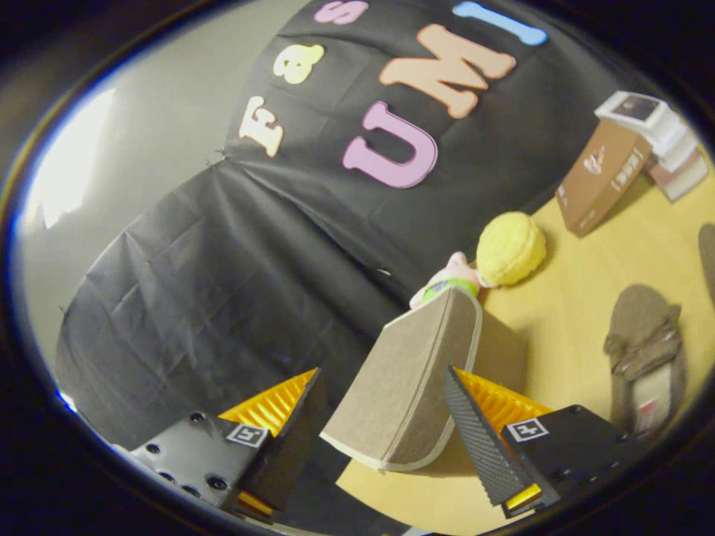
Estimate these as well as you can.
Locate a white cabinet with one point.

Not in the image.

how far between the spot at pixel <224, 336> and the table at <574, 298>

978 mm.

Work out whether the yellow plush ball or the spot at pixel <358, 285> is the more distant one.

The spot at pixel <358, 285>.

